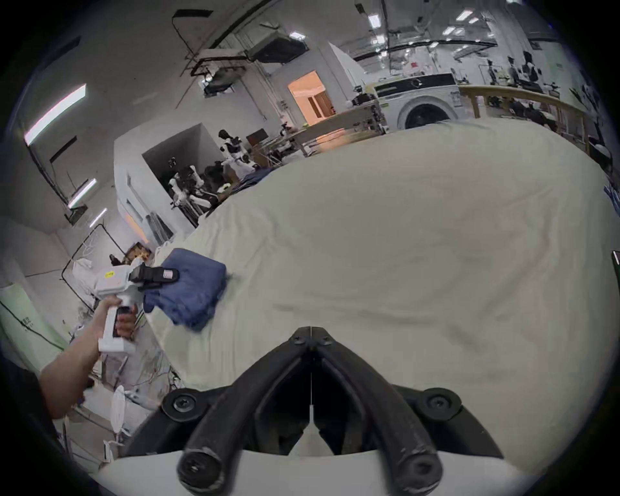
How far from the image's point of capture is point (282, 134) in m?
3.322

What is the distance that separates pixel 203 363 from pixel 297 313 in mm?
182

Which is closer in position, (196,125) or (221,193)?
(221,193)

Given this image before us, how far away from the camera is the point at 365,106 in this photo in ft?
3.351

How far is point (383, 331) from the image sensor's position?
16.0 centimetres

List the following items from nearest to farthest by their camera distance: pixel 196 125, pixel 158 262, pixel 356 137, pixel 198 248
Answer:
pixel 198 248
pixel 356 137
pixel 158 262
pixel 196 125

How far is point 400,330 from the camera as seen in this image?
0.153 meters

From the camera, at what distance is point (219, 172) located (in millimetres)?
4124

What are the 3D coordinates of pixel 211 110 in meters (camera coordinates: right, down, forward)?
(-2.836, -3.956, 3.805)

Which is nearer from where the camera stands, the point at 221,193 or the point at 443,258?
the point at 443,258

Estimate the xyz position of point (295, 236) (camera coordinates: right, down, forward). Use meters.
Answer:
(-0.030, -0.024, 0.370)

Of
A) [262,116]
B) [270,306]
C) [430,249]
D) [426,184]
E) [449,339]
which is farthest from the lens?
[262,116]

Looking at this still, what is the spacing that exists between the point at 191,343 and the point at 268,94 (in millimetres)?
6753

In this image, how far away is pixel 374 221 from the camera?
0.293 metres

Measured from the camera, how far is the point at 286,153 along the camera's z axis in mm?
3744

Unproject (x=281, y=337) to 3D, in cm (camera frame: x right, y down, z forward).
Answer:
(-3.5, 11.1, 20.9)

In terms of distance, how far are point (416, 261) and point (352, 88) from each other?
21.171 ft

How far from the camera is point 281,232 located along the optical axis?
40.9 centimetres

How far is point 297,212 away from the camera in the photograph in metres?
0.448

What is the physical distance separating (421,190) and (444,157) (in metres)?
0.181

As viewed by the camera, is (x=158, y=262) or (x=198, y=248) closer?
(x=198, y=248)

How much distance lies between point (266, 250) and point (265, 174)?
2.902 ft

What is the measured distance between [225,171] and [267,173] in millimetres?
4126
